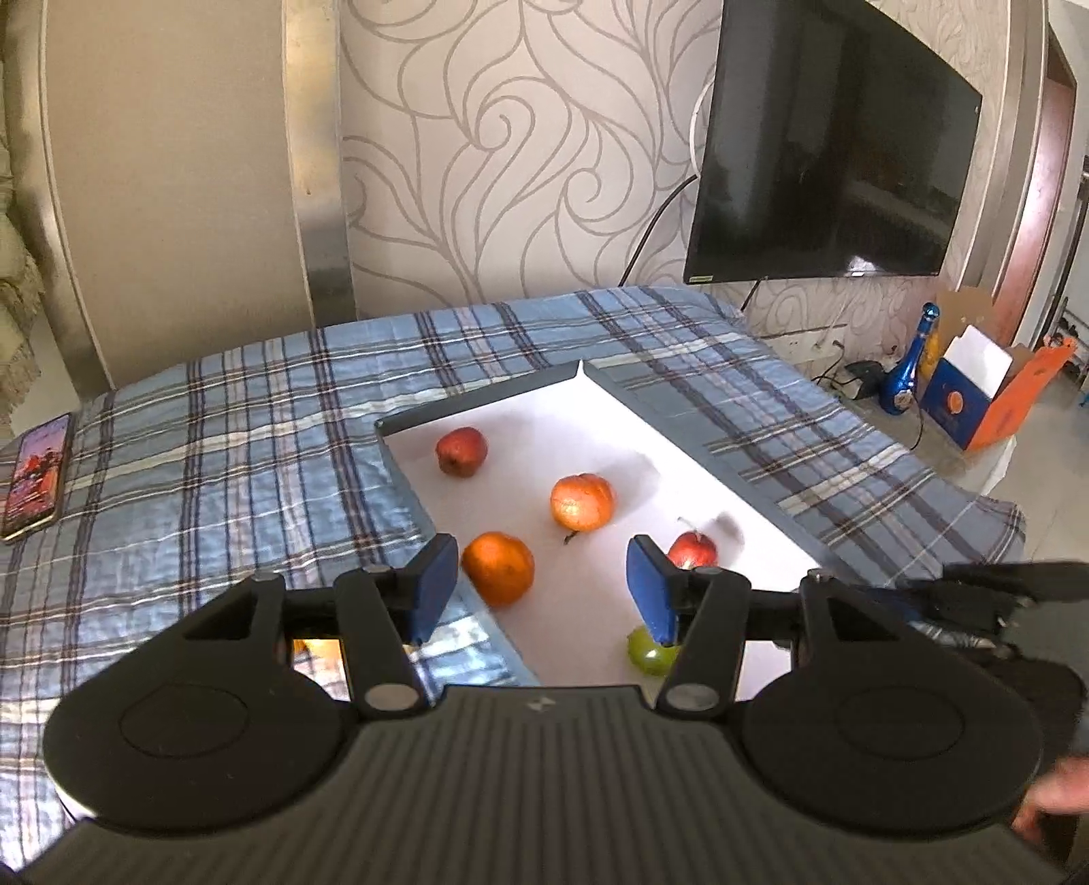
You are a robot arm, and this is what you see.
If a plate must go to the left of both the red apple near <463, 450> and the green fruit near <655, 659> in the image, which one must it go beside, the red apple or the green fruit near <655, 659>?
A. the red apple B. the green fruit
A
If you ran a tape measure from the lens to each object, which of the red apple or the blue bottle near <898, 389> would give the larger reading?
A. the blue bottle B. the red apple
A
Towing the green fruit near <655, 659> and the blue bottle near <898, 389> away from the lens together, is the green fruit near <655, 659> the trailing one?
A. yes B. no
A
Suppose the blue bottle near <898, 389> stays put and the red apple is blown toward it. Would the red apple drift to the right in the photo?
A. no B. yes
B
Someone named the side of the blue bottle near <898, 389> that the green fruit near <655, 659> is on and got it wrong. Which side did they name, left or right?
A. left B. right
B
